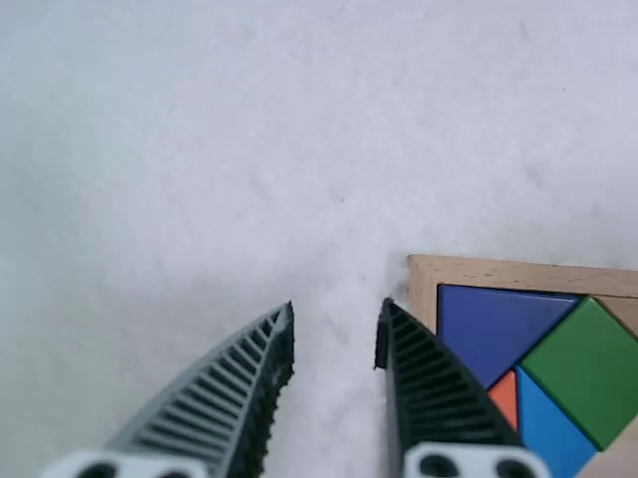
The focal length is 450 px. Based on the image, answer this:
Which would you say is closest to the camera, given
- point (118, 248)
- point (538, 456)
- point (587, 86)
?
point (538, 456)

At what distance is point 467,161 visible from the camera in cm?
16.3

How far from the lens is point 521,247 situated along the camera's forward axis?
15.5 cm

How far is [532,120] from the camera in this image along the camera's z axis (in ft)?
0.551

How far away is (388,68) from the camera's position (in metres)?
0.174

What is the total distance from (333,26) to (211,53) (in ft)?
0.159

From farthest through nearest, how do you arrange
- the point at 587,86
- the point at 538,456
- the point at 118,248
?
the point at 587,86 > the point at 118,248 > the point at 538,456

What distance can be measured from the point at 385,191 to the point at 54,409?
0.127m

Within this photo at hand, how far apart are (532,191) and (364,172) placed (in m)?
0.059

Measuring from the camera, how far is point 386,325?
0.410 feet

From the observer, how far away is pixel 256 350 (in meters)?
0.109

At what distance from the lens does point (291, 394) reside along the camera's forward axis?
0.141 metres

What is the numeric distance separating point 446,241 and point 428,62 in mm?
71

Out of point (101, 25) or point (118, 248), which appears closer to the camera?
point (118, 248)

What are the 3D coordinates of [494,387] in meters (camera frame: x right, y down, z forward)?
(0.054, 0.045, 0.132)

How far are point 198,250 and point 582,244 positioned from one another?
130 millimetres

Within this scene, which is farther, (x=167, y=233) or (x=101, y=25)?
(x=101, y=25)

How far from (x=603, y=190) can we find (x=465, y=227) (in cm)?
5.2

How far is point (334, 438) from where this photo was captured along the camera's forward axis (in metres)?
0.138

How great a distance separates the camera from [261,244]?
6.04 inches

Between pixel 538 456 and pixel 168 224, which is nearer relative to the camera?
pixel 538 456

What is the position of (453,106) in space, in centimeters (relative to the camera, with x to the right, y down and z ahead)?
(5.4, -4.8, 16.9)

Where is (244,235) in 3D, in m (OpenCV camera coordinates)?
(-0.022, 0.001, 0.154)
